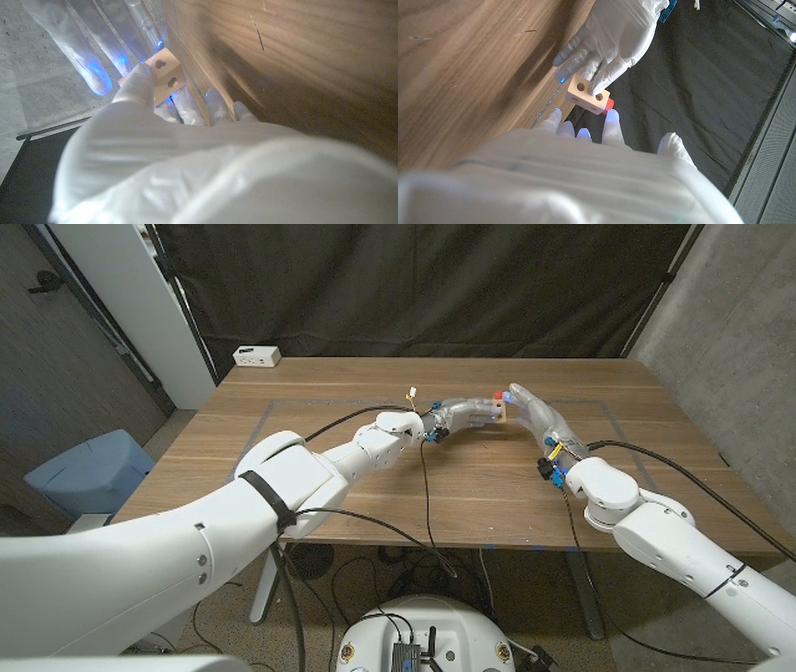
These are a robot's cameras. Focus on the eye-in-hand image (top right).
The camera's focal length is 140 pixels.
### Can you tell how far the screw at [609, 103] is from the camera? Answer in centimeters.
It's 22.2 cm away.

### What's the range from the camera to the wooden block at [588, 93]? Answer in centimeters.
The depth is 20.3 cm.

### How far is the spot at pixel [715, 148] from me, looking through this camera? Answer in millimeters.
674 mm.

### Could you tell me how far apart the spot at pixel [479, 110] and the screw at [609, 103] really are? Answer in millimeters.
Just about 191 mm.

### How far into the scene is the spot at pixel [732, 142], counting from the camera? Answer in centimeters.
Maybe 68.2 cm.

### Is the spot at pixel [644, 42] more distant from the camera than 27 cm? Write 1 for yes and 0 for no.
0

